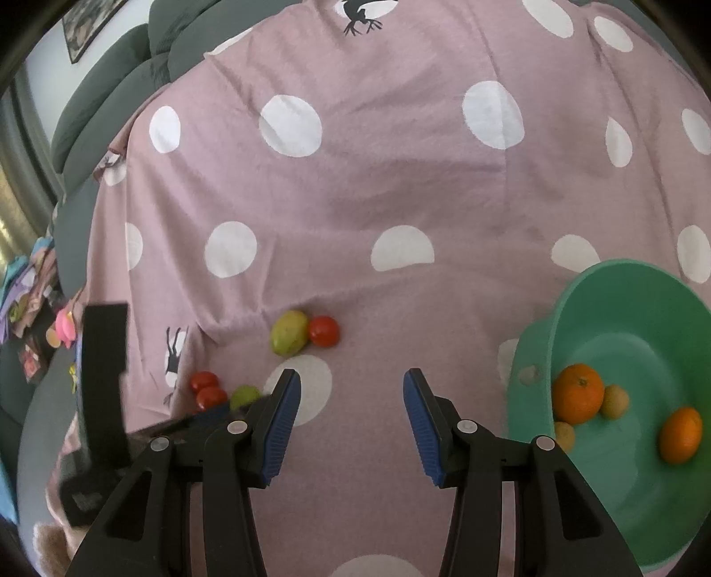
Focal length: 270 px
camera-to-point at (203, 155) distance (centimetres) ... 25.4
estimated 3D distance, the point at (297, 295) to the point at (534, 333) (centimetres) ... 20.9
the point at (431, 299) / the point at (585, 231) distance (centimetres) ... 21.8
